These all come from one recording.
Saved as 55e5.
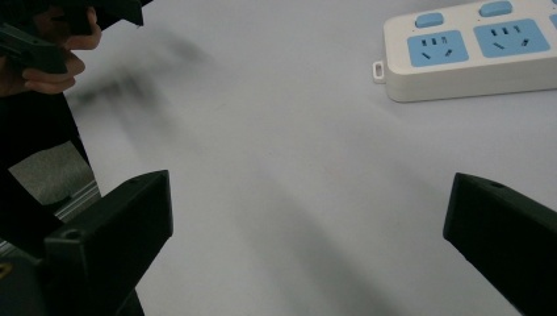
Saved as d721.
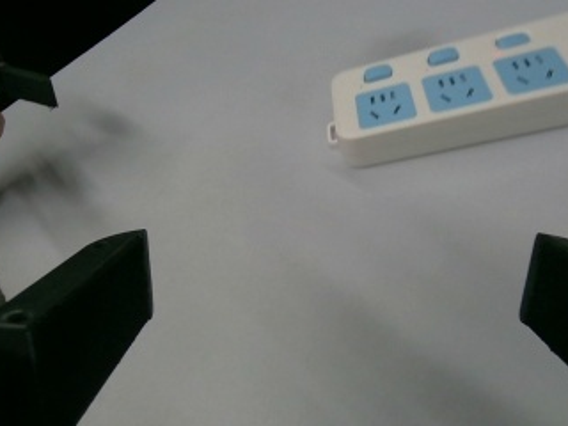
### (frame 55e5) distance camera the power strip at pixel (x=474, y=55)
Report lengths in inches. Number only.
7.1

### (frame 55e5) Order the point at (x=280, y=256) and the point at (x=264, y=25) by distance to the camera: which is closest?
point at (x=280, y=256)

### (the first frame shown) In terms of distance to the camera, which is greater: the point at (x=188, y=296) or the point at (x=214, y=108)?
point at (x=214, y=108)

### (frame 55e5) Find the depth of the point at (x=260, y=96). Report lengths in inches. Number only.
10.4

